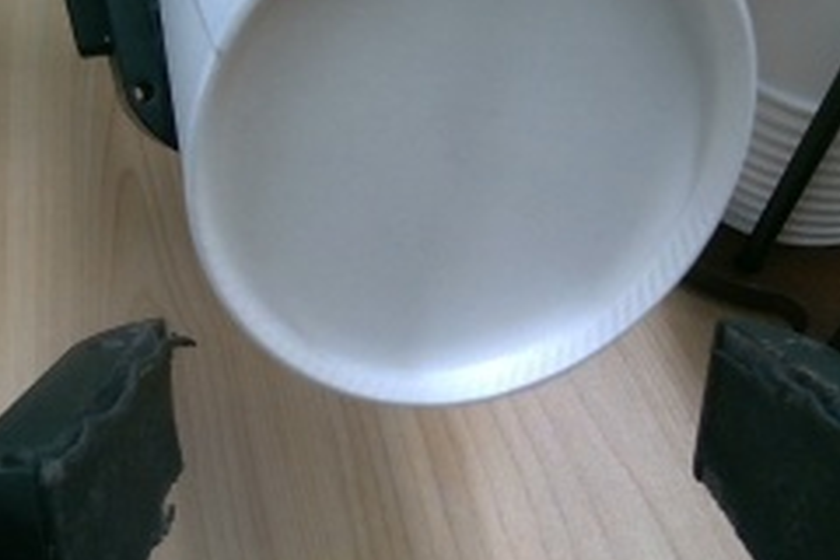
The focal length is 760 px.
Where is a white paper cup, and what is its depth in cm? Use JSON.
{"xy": [463, 71], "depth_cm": 9.0}
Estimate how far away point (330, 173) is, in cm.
9.5
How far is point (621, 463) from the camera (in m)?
0.21
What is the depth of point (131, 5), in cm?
12.2
